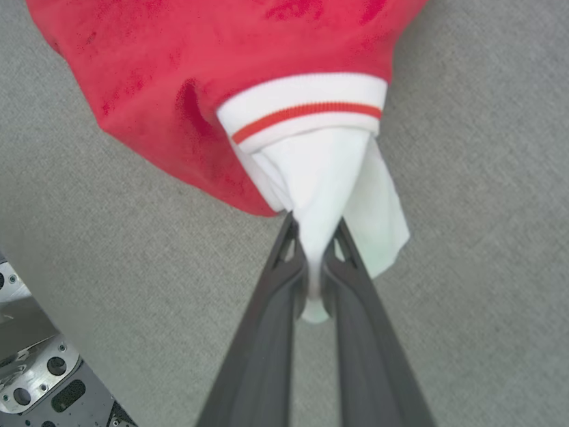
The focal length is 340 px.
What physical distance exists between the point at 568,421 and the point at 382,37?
246 mm

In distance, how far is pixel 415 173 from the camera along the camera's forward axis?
0.19m

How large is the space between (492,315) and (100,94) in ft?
0.83

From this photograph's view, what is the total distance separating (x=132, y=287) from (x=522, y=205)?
0.25 m

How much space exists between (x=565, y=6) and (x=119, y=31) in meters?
0.27

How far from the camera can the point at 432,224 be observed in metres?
0.19

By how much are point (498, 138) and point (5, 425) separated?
672mm

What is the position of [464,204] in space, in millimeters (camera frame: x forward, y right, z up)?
(188, 106, 5)

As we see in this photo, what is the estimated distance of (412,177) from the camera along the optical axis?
19.1cm

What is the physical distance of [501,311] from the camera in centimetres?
18.7

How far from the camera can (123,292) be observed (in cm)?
22.8

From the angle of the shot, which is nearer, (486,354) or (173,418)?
(486,354)

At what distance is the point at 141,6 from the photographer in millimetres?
179

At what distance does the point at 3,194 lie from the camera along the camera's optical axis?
0.24m

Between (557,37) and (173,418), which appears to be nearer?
(557,37)

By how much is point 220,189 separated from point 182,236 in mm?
52

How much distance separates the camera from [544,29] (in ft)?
0.60

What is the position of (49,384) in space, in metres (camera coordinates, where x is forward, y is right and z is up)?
(0.447, -0.303, -0.222)

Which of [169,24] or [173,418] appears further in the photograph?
[173,418]

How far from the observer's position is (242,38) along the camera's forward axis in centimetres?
15.3

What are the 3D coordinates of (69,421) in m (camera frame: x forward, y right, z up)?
(0.452, -0.281, -0.272)
